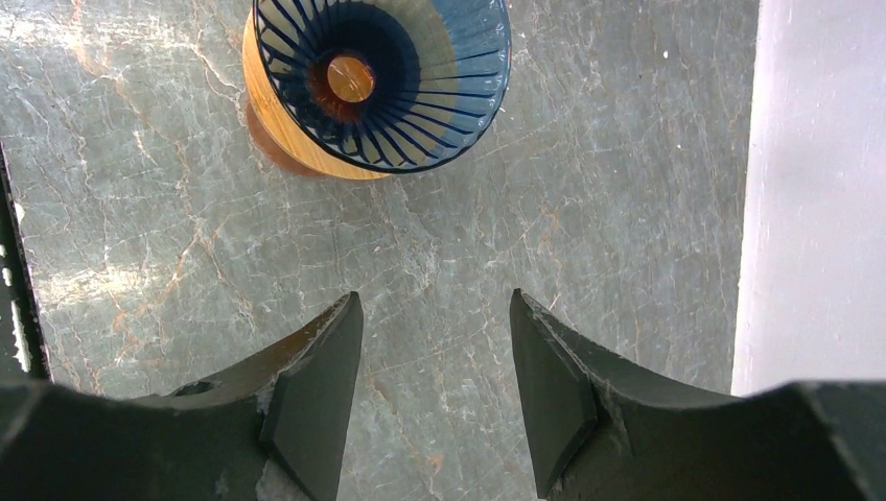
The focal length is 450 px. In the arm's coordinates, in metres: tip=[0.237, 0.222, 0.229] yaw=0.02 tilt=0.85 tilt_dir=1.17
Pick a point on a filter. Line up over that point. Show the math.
Filter: pixel (389, 68)
Going straight down, the gripper lands at: (317, 239)
Gap right in the picture ≈ 0.014 m
Gap up in the picture ≈ 0.097 m
Picture right, in the arm's axes = (cos(yaw), sin(yaw)) = (cos(0.02), sin(0.02)) = (1.000, 0.020)
Picture up, in the arm's axes = (-sin(yaw), cos(yaw)) = (-0.020, 1.000)
Move = gap right × picture right + gap up × picture up = 0.014 × (1.000, 0.020) + 0.097 × (-0.020, 1.000) = (0.012, 0.097) m
Target = tip + move = (0.237, 0.222) + (0.012, 0.097) = (0.249, 0.319) m
Length of the move = √(0.012² + 0.097²) = 0.098 m
Already lined up (within 0.02 m)? 0.098 ≥ 0.02, so no
